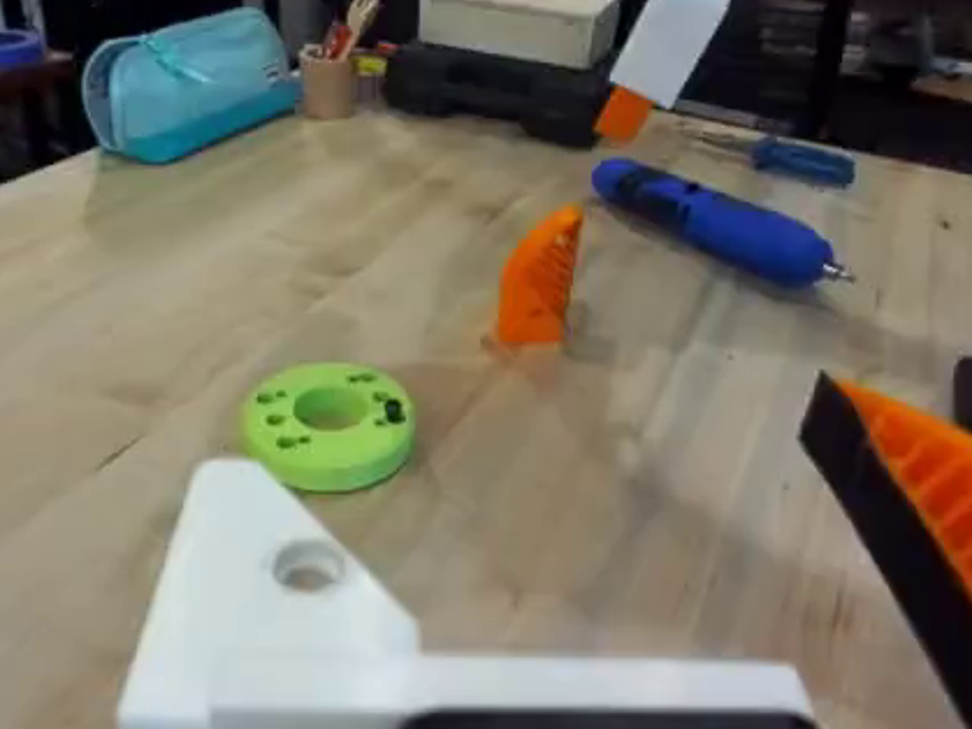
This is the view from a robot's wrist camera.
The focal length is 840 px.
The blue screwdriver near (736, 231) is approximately 42 millimetres in width.
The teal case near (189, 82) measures 102 millimetres across.
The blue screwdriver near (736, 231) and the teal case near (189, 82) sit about 474 millimetres from each other.
